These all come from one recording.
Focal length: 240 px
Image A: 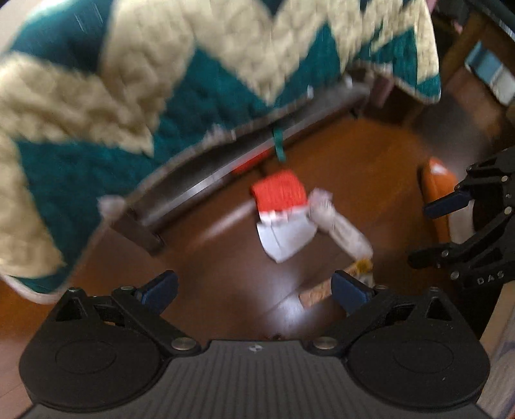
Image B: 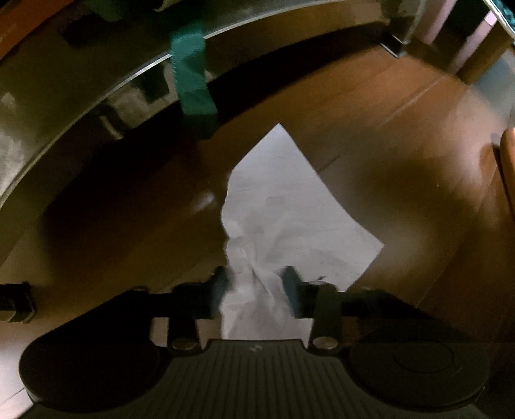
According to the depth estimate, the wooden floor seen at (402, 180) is 185 mm from the camera.
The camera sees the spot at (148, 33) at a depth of 92 mm.
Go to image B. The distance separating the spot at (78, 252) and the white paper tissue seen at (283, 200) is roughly 185 mm.
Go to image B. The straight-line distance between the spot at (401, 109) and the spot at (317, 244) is 179 mm.
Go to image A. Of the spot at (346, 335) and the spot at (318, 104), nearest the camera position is the spot at (346, 335).
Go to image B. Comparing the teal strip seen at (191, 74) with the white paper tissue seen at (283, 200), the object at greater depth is the white paper tissue.
